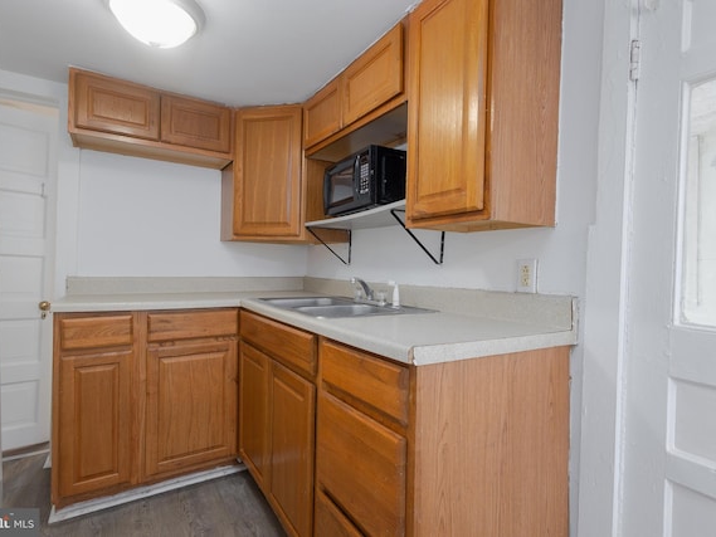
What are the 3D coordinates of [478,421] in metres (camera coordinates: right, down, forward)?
(0.31, 0.40, 1.00)

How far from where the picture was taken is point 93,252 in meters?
2.23

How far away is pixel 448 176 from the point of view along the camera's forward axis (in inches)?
48.5

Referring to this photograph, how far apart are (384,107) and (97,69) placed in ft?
5.04

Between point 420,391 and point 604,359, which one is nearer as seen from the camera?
point 420,391

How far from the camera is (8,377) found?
2227 millimetres

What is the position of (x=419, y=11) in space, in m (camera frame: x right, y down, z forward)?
(0.22, -0.91, 1.37)

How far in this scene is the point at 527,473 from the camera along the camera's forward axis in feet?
3.63

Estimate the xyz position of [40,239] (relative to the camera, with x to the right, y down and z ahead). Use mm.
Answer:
(-1920, -175, 2326)

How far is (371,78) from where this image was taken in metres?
1.65

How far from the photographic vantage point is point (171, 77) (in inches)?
79.8

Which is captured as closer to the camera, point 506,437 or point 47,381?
point 506,437

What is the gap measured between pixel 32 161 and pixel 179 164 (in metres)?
0.81

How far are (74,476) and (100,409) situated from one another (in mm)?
289

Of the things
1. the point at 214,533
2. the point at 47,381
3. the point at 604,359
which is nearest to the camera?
the point at 604,359

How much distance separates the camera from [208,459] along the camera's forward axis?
2.00 m

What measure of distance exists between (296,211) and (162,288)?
985mm

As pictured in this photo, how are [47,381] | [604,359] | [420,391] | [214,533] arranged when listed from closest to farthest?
1. [420,391]
2. [604,359]
3. [214,533]
4. [47,381]

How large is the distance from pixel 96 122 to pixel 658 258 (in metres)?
2.46

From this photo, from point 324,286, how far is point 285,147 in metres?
0.92

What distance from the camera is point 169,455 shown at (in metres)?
1.91

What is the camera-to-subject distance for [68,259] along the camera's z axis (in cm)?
216
